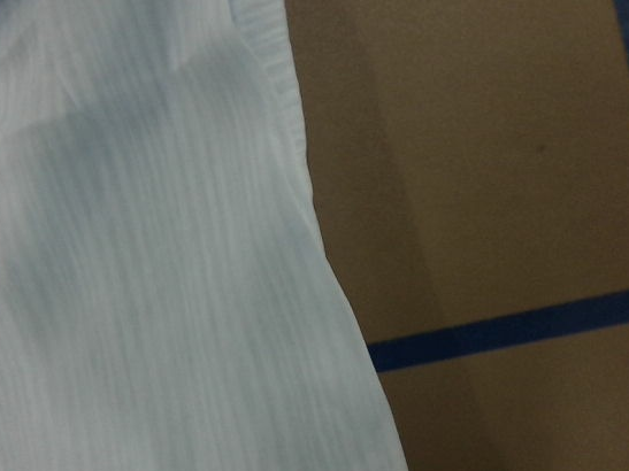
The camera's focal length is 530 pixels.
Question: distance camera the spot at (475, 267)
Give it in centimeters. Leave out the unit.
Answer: 16.6

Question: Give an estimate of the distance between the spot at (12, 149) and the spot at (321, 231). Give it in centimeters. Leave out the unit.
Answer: 10.9

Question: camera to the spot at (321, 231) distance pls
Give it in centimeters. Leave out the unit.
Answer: 17.1

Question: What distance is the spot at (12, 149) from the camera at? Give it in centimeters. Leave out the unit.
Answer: 17.7

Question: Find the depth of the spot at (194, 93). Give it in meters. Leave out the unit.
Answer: 0.163

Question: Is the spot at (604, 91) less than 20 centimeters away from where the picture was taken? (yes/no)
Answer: Yes

